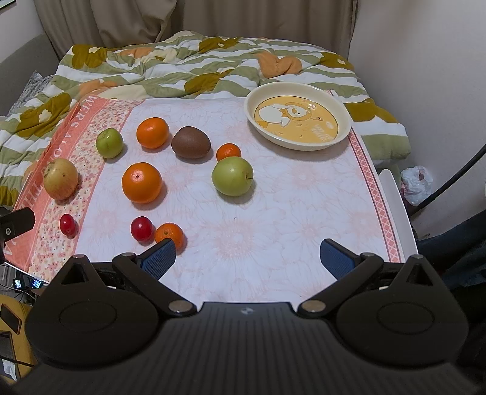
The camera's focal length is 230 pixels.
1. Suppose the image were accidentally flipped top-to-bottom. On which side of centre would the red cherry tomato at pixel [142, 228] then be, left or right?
Left.
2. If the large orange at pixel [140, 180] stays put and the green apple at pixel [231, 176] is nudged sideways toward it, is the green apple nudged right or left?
Left.
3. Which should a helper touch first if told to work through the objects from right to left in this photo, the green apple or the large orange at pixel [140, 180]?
The green apple.
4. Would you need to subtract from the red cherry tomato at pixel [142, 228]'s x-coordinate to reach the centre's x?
No.
